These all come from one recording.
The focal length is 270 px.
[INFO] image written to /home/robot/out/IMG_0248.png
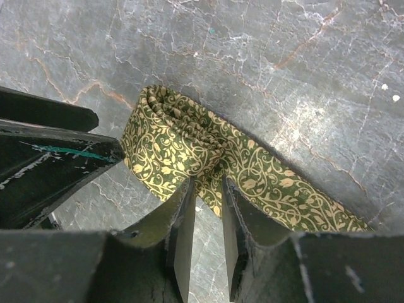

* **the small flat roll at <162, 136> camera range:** 15 centimeters.
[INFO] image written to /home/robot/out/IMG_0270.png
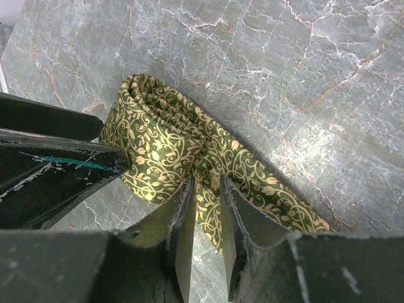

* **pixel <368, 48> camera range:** 12 centimeters.
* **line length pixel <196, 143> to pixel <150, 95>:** 4 centimeters.
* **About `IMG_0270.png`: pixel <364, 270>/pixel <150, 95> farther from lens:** Pixel <150, 95>.
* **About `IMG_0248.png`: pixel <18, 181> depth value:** 12 centimeters.
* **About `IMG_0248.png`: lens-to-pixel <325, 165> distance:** 14 centimeters.
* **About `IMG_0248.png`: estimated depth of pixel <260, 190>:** 15 centimeters.
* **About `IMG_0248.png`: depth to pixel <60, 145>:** 13 centimeters.
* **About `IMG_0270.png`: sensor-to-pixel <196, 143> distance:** 15 centimeters.
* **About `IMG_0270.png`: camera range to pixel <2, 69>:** 38 centimeters.
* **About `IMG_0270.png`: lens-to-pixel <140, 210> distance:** 20 centimeters.
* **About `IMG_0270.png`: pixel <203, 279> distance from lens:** 16 centimeters.
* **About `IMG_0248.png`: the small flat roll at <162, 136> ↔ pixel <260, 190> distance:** 6 centimeters.
